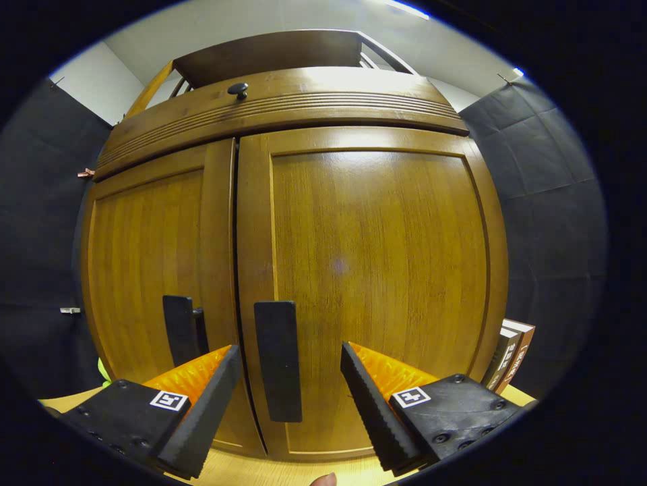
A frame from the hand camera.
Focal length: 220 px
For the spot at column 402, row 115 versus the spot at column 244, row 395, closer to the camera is the spot at column 244, row 395.
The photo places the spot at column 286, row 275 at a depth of 0.171 m.
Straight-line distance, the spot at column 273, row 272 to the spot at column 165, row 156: 0.203 m.
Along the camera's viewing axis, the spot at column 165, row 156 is 0.183 m out.
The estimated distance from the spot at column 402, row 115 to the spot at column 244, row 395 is 0.374 m.
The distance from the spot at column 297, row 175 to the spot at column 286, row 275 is 0.098 m.
